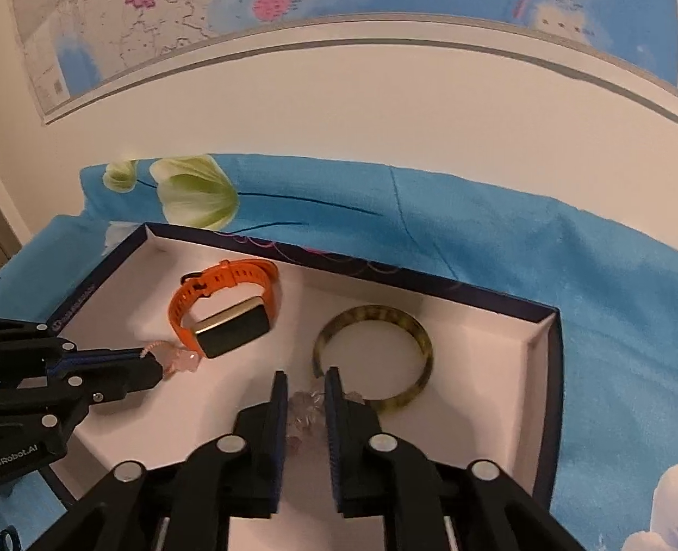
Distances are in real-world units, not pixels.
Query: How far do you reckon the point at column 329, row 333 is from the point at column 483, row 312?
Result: 0.084 m
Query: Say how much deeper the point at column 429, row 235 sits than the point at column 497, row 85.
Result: 0.058 m
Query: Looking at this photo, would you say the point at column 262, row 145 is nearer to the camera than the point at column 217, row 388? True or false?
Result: false
